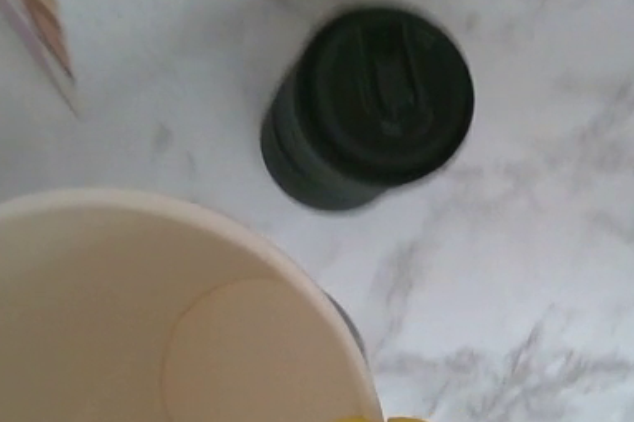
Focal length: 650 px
The cup sits toward which compass direction, east or west, if this photo was taken with the camera level and looking north? west
A box must be placed so both the cup and the black lid are to its right in the image. Which one should it sit just beside, the black lid or the cup? the cup
Would a depth camera at this viewpoint give the black lid a greater depth reading than the cup? yes
Which of the black lid or the cup could a straight wire from the camera reach using the shorter length? the cup
